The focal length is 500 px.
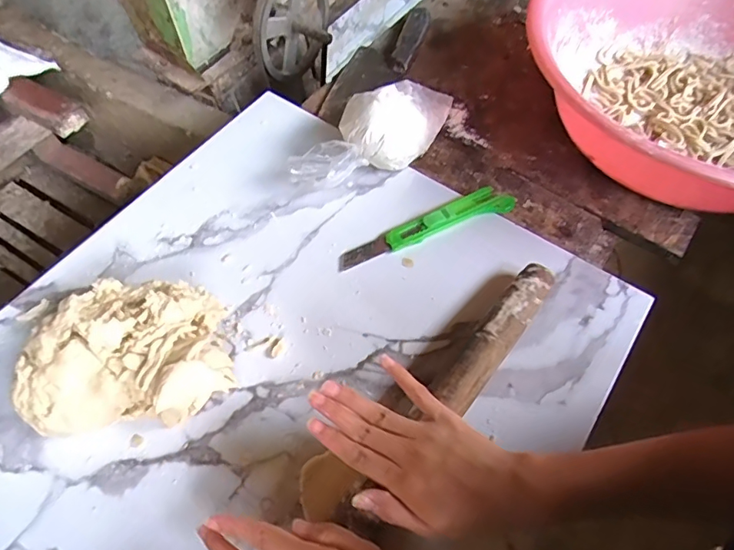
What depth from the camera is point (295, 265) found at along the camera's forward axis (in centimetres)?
49.6

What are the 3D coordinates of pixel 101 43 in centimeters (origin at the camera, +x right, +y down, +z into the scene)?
(-75.6, -66.4, 148.0)

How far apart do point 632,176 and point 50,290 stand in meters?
0.57

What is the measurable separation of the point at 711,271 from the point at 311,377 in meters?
1.44

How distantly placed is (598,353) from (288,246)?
12.33 inches

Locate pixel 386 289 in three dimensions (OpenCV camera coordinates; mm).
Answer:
(19, 14, 477)

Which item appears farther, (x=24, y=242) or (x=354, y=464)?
(x=24, y=242)

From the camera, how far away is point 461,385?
391mm

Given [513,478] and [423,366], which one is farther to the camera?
[423,366]

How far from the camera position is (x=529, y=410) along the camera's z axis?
416mm

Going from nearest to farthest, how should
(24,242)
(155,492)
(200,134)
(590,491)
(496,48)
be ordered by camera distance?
1. (590,491)
2. (155,492)
3. (496,48)
4. (200,134)
5. (24,242)

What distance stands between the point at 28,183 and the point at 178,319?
2.781ft

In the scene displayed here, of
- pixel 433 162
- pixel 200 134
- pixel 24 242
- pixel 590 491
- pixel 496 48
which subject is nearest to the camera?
pixel 590 491

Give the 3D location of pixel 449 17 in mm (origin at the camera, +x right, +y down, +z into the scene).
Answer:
(119, -371, 707)

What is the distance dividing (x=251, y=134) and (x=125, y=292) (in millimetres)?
229

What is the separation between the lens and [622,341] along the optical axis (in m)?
0.44

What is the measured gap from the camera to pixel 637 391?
1.69 metres

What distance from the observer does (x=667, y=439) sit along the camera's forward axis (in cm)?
34.1

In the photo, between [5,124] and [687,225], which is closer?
[687,225]

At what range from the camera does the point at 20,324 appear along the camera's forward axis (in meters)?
0.47

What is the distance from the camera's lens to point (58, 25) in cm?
138.9

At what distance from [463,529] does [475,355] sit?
5.15 inches

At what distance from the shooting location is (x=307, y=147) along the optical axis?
1.859ft
